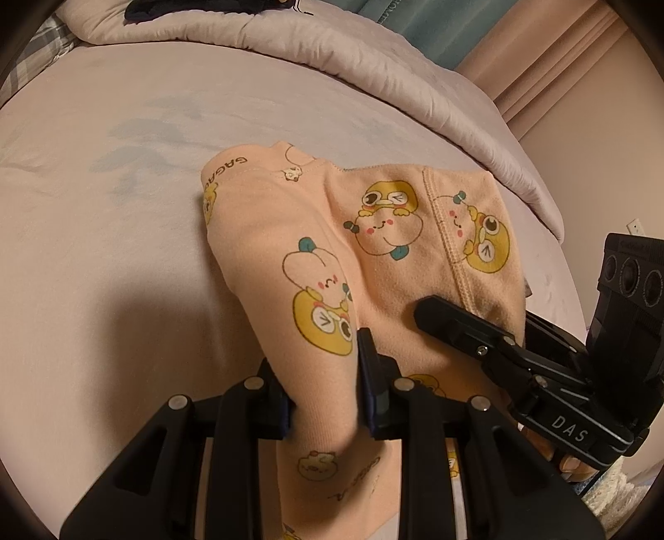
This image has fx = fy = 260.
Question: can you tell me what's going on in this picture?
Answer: black grippers are holding up a peach piece of fabric with cartoon characters printed on it, over a bed with pale bedding.

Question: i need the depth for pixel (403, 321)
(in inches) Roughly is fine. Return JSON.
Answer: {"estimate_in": 5}

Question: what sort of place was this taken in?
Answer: it looks like a bedroom, with the camera looking over a bed.

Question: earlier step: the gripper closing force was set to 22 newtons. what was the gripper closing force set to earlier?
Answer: it was set to 22 newtons.

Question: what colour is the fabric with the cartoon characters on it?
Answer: it's a peach or light orange colour.

